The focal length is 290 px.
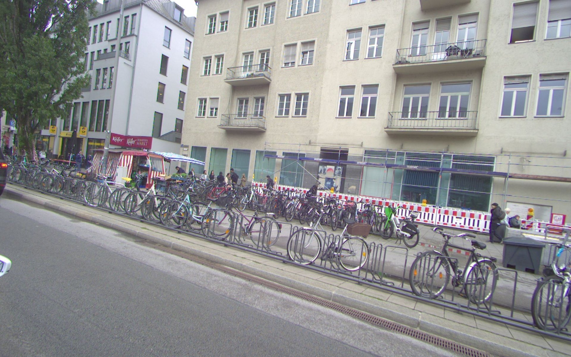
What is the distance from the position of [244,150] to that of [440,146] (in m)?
15.2

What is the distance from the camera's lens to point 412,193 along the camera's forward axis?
59.3ft

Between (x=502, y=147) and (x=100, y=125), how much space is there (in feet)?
132

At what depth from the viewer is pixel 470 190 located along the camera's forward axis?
52.5 feet

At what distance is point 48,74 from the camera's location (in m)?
21.5

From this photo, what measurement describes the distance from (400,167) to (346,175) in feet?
12.5

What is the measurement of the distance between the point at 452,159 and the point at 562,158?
4.82 metres

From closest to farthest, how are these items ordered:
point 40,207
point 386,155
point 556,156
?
point 40,207 < point 556,156 < point 386,155

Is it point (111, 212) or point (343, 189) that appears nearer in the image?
point (111, 212)

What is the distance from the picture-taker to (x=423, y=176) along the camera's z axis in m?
17.9

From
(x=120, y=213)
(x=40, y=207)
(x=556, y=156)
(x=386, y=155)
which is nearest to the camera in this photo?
(x=120, y=213)

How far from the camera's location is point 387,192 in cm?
1977

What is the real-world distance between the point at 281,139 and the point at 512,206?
15.4 meters

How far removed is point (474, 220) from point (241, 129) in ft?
58.8

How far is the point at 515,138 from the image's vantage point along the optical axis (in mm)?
15883

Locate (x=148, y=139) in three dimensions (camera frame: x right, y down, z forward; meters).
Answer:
(-14.86, -4.89, 31.49)

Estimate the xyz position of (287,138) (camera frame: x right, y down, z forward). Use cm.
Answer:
(2, -361, 2310)

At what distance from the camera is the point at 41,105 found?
22.3m

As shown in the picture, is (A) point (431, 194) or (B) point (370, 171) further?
(B) point (370, 171)

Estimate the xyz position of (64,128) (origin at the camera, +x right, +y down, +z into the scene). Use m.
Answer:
(-29.21, -7.36, 38.57)

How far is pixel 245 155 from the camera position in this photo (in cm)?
2558

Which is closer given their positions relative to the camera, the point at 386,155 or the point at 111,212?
the point at 111,212

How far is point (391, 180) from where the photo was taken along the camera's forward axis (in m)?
19.7
